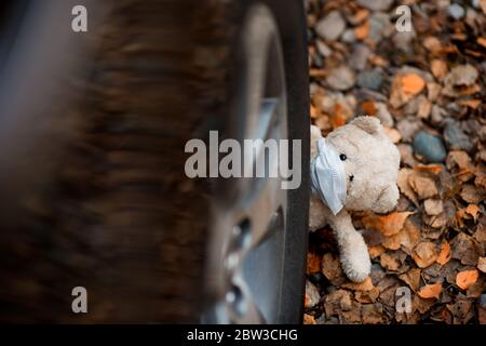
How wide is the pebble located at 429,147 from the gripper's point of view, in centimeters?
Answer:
3.7 centimeters
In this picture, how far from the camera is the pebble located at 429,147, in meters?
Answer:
1.340 meters
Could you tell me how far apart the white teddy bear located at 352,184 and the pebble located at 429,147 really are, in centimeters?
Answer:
25.2 centimeters
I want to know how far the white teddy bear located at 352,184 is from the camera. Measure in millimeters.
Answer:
1137 millimeters
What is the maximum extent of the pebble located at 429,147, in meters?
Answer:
0.056 meters
